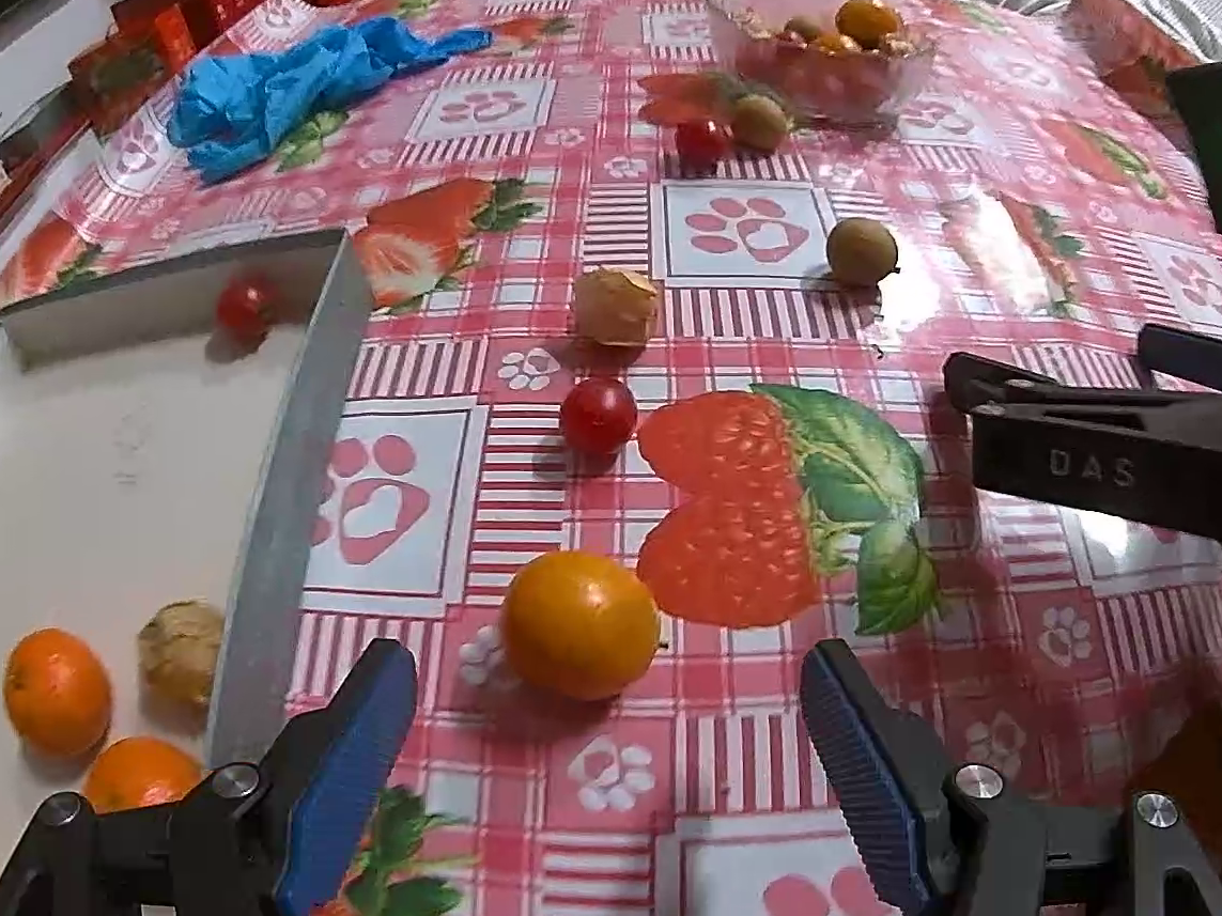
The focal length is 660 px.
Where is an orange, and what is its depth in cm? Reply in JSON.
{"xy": [581, 622], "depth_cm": 13.3}
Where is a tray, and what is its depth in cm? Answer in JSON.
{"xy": [276, 515], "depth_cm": 15.6}
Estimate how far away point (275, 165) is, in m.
0.307
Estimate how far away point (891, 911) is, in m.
0.119
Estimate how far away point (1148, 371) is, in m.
0.199
